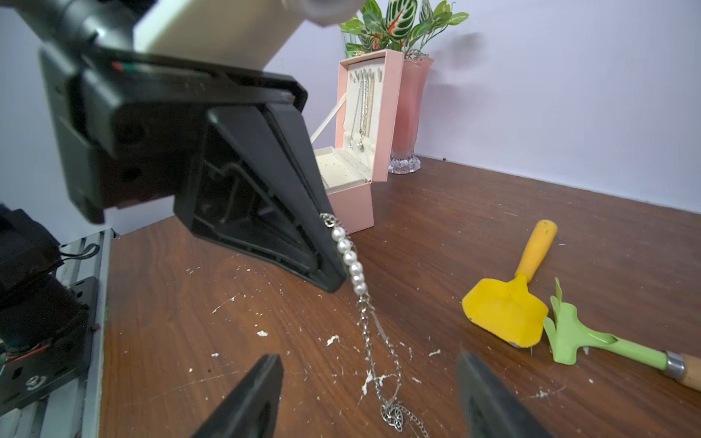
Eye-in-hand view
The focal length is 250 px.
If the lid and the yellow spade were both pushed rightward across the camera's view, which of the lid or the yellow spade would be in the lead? The yellow spade.
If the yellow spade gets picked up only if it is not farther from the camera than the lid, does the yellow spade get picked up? Yes.
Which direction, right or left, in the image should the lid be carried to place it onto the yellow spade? Right.
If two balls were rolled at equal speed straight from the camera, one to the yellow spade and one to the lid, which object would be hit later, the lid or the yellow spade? The lid.
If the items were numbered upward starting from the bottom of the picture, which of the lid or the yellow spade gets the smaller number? The yellow spade.
